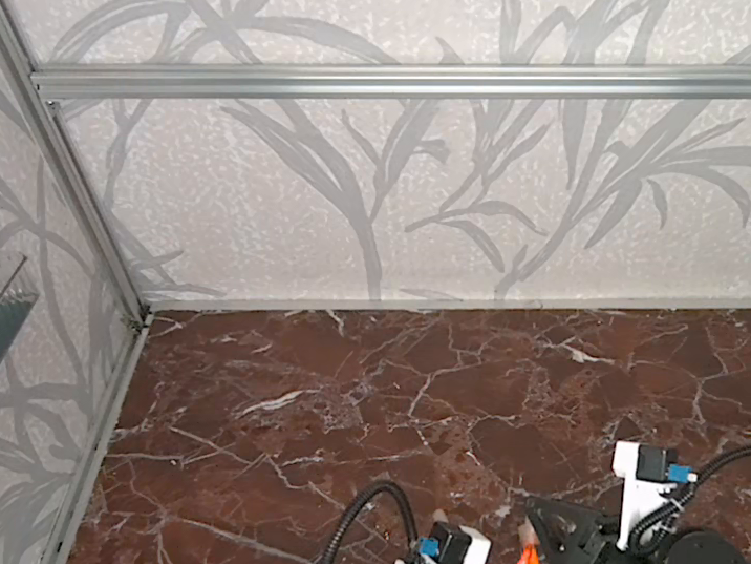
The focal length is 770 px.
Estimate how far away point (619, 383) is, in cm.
114.7
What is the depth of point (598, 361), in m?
1.170
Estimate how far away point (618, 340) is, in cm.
120.3
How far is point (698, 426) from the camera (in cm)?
109.4
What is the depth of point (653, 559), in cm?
64.9
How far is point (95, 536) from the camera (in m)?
0.983
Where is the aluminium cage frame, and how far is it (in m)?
(129, 292), 1.226 m
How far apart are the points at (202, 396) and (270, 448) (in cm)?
14.6
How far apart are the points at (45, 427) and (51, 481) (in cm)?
7.5
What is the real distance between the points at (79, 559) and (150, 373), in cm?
30.4
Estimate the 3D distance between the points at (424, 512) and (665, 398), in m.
0.395
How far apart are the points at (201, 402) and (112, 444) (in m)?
0.131
